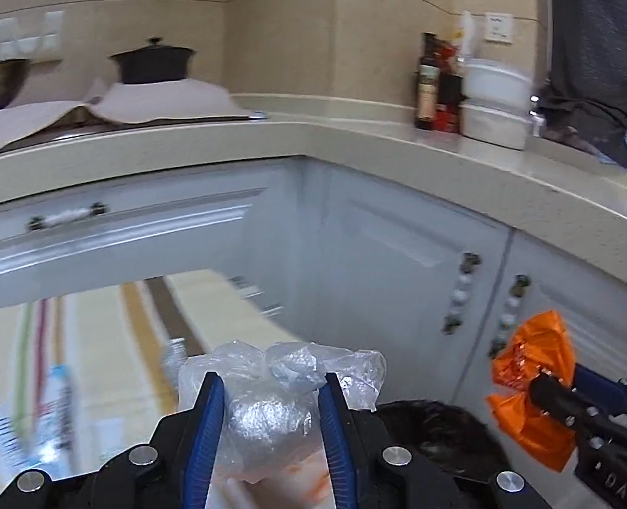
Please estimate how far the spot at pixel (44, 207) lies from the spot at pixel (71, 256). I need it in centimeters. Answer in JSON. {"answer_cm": 8.9}
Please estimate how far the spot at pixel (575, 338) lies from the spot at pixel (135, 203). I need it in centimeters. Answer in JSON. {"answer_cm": 61.7}
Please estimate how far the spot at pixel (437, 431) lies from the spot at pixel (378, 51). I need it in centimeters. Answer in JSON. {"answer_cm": 79.1}
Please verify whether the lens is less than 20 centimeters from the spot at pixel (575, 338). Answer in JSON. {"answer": false}
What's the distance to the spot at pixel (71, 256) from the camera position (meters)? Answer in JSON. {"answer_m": 0.476}
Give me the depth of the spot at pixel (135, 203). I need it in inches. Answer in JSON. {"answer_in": 20.3}
